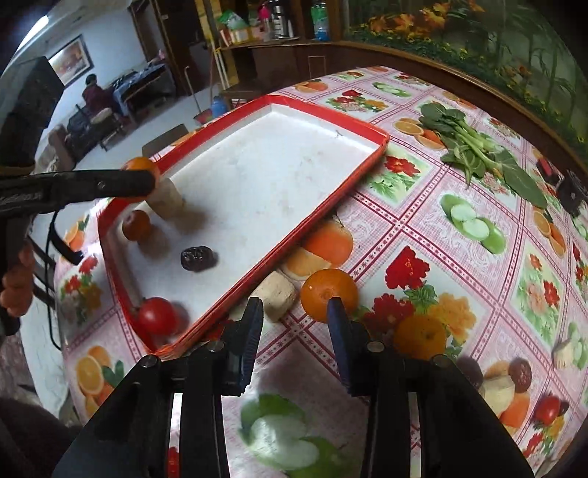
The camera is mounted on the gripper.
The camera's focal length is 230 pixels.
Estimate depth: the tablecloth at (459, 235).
0.167 m
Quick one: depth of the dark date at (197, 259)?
0.166 m
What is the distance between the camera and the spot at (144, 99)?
2.454 m
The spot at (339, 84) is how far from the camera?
0.360 m
